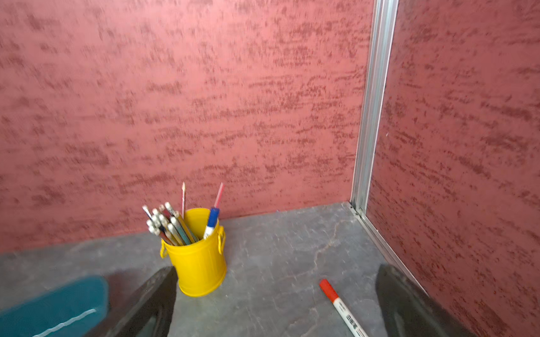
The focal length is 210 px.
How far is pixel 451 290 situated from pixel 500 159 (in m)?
0.231

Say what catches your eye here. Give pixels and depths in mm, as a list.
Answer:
- red-capped white marker (345,314): 345 mm
- yellow pencil cup (200,261): 372 mm

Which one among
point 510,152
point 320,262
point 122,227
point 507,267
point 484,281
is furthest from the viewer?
point 122,227

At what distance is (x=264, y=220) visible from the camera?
56.0 cm

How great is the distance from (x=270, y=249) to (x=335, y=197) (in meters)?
0.254

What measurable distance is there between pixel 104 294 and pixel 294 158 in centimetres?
43.6

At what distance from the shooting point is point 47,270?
0.470m

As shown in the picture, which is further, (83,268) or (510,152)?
(83,268)

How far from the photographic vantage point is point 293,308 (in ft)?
1.225

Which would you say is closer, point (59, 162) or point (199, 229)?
point (199, 229)

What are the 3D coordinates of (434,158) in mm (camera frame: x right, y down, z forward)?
(292, -17, 372)

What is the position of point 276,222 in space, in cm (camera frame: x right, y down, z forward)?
(1.7, 12.8, 55.2)

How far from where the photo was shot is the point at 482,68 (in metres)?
0.280

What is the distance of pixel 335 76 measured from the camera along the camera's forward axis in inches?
18.86

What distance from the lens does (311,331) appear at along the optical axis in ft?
1.128

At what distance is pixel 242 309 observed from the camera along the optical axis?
14.87 inches

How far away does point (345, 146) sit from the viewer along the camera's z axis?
561 mm

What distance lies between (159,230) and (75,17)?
37.1 cm
